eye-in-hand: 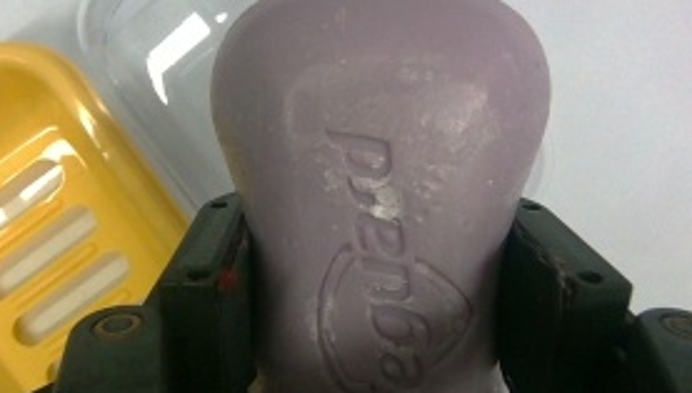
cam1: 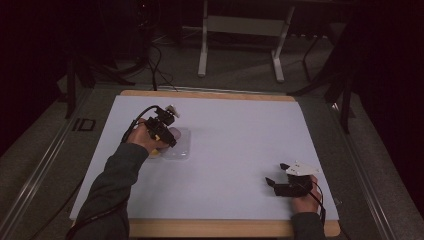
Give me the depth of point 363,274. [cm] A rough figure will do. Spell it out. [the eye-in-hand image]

Eight centimetres.

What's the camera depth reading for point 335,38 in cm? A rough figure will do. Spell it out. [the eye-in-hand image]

Eight centimetres.

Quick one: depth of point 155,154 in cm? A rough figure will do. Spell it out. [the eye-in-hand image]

Seventeen centimetres.

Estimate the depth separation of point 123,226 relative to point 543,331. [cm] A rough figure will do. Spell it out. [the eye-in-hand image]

Nine centimetres.

